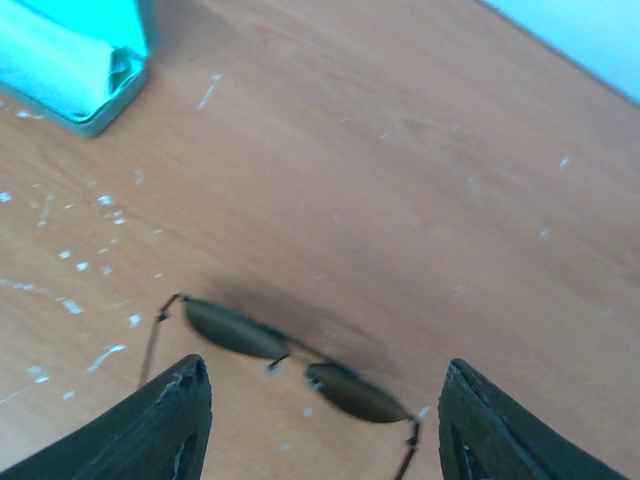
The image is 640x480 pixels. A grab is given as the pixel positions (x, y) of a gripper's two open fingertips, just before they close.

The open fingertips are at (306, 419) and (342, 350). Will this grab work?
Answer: Yes

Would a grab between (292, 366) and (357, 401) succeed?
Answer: No

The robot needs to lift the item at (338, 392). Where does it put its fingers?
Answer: [[335, 431], [362, 367]]

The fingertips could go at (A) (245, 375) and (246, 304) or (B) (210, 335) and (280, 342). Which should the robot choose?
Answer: A

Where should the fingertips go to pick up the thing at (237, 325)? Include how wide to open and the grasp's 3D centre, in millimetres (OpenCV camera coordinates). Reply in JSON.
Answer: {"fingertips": [[217, 364], [246, 305]], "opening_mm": 36, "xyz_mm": [-49, 54, 219]}

